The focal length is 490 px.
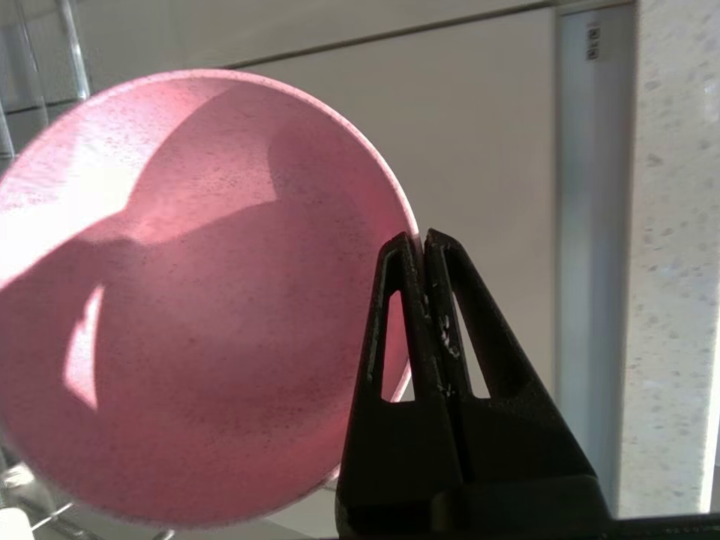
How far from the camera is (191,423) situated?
7.12 inches

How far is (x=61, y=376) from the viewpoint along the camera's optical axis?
17.1 cm

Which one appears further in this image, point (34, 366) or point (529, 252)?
point (529, 252)

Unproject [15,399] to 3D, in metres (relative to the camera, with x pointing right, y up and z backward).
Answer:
(-0.106, -0.040, -0.156)

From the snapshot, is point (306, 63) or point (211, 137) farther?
point (306, 63)

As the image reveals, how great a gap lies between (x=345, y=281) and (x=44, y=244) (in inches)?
4.07

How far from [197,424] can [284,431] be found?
32 mm

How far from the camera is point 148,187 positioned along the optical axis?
0.603 feet

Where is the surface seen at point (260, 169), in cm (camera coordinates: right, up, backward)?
(-3.6, 3.7, -18.2)

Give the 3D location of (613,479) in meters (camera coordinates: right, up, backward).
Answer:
(0.134, -0.111, -0.245)

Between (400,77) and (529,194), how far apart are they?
0.09m

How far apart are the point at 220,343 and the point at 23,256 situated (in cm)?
7.1

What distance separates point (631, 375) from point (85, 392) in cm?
23.1

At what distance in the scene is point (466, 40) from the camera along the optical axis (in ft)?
0.75

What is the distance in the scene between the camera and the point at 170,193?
0.612 ft

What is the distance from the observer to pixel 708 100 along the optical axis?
0.18m

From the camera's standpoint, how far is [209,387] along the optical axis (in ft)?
0.62

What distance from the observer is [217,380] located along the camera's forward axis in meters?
0.19

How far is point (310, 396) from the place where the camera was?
0.602ft

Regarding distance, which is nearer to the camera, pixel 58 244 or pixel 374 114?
pixel 58 244

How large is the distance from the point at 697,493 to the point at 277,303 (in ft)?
0.72
